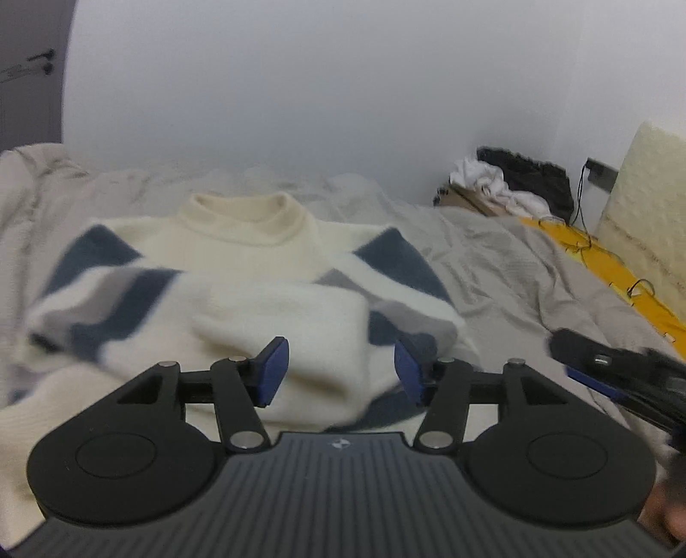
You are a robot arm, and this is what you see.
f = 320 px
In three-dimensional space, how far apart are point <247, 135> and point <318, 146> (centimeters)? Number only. 24.2
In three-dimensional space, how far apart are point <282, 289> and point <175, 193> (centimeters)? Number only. 38.5
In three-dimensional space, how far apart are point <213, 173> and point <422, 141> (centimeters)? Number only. 72.5
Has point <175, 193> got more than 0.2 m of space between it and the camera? yep
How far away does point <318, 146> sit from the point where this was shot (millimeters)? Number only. 1013
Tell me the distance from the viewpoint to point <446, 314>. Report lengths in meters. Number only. 0.322
